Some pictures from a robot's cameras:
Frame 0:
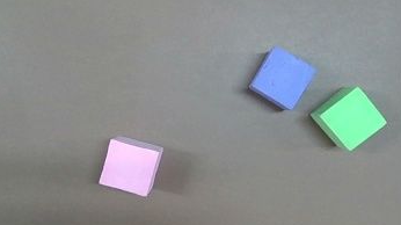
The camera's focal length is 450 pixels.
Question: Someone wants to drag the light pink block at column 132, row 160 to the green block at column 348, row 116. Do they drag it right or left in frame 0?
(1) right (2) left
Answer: (1)

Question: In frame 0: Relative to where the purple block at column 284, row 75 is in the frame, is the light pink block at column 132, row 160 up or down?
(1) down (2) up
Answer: (1)

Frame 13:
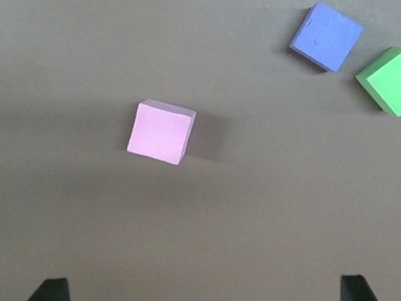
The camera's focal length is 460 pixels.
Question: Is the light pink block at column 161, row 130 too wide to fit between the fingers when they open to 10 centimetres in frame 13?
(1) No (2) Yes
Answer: (1)

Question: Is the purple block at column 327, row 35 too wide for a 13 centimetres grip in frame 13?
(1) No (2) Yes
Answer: (1)

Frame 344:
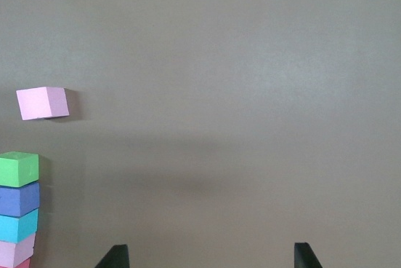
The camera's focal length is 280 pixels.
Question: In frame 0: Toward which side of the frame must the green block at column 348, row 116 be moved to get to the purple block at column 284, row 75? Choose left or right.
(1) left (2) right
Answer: (1)

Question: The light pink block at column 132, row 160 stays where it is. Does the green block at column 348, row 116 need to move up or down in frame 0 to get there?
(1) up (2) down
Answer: (2)

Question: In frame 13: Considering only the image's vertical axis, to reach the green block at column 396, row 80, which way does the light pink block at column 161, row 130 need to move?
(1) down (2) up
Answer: (2)

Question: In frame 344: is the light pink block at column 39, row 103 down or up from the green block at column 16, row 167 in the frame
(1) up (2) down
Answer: (1)

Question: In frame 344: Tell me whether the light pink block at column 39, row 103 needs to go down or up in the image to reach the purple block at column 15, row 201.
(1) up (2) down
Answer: (2)

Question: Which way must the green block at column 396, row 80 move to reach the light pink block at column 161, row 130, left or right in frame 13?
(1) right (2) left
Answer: (2)

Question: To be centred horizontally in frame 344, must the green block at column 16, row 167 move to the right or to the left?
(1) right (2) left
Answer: (1)

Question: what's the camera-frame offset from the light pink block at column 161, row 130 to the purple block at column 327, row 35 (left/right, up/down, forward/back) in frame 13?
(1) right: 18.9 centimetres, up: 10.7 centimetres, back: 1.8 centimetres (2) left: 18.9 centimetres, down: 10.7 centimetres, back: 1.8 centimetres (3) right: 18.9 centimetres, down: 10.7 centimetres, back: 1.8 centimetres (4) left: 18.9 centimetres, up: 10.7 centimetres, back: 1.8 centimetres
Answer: (1)

